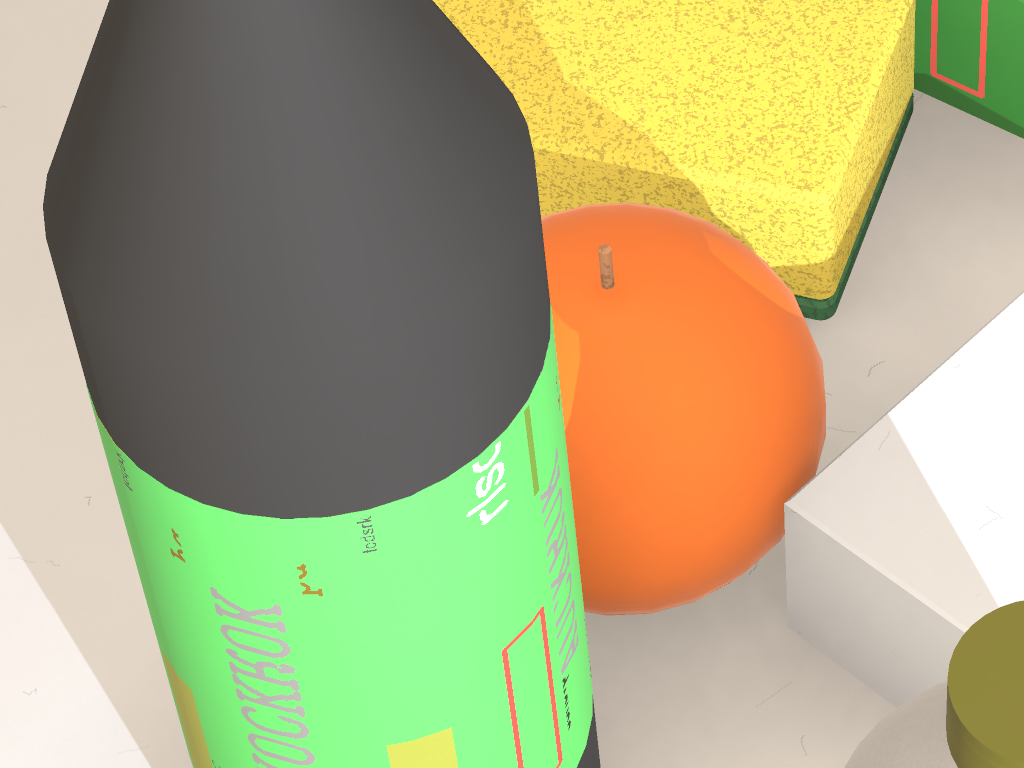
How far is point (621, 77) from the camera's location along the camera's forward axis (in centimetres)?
73.9

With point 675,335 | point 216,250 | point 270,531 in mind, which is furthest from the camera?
point 675,335

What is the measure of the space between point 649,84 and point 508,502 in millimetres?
204

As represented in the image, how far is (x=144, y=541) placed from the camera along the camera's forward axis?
1.847 ft

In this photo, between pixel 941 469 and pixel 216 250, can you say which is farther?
pixel 941 469

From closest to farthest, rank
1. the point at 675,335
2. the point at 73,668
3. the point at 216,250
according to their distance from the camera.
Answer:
the point at 216,250 → the point at 675,335 → the point at 73,668

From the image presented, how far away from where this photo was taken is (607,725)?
0.682 metres

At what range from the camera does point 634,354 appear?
0.646 metres

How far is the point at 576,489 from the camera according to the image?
64.7cm

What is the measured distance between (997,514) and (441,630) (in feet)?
0.457

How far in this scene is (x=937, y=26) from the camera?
763mm

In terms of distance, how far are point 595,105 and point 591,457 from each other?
11.6cm

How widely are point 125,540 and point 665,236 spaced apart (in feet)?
0.455

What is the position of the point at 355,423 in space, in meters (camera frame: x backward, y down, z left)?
(-0.516, 0.006, 0.023)

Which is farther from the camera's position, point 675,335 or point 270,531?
point 675,335

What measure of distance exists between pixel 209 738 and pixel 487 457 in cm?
9.4

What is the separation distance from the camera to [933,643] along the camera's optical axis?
65.0 cm

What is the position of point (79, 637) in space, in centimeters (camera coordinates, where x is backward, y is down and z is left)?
(-70.6, 5.2, 8.9)

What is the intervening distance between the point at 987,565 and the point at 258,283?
0.660 feet

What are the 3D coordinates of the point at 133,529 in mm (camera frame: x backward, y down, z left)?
(-566, 24, 62)

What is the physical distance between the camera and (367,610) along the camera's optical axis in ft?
1.811

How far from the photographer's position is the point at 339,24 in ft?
1.589
